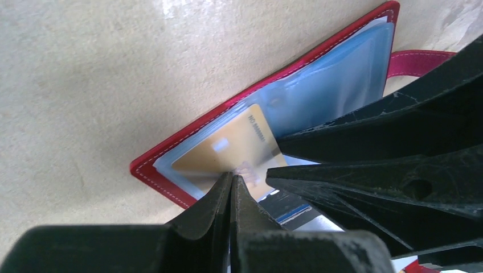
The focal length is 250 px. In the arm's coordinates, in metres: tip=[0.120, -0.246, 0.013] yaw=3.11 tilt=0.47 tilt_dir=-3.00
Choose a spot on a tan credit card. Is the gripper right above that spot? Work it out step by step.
Tan credit card: at (240, 151)
Going straight down, the gripper lands at: (224, 165)
Gap right in the picture ≈ 0.008 m
Gap up in the picture ≈ 0.016 m
Picture right, in the arm's axes = (cos(yaw), sin(yaw)) = (cos(3.11), sin(3.11)) = (-1.000, 0.032)
Picture up, in the arm's axes = (-sin(yaw), cos(yaw)) = (-0.032, -1.000)
Move = gap right × picture right + gap up × picture up = 0.008 × (-1.000, 0.032) + 0.016 × (-0.032, -1.000) = (-0.009, -0.016) m
Target = tip + move = (0.120, -0.246) + (-0.009, -0.016) = (0.111, -0.262) m
Distance to move = √((-0.009)² + (-0.016)²) = 0.018 m
Lined up (within 0.02 m)? 0.018 < 0.02, so yes
